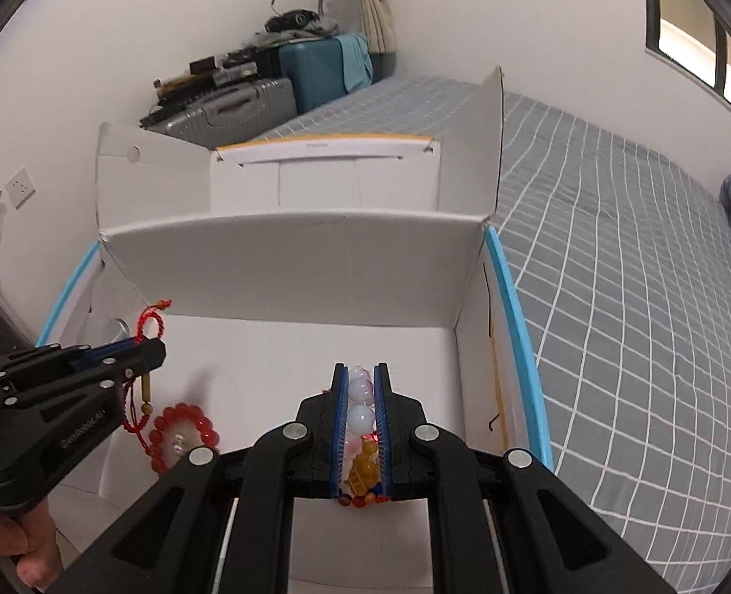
Prompt: Guess how far the spot at pixel (540, 377) is from the lens.
A. 107 mm
B. 478 mm
C. 51 mm
D. 226 mm
Response: D.

Prompt: Guess how far the spot at pixel (238, 185) is from the lens.
A. 785 mm
B. 398 mm
Response: B.

Prompt: Guess how far the spot at pixel (343, 159) is from the lens.
A. 1947 mm
B. 384 mm
C. 659 mm
D. 1133 mm
Response: B.

Prompt: Guess how far the spot at pixel (445, 403) is from the lens.
A. 102 mm
B. 221 mm
C. 47 mm
D. 477 mm
Response: B.

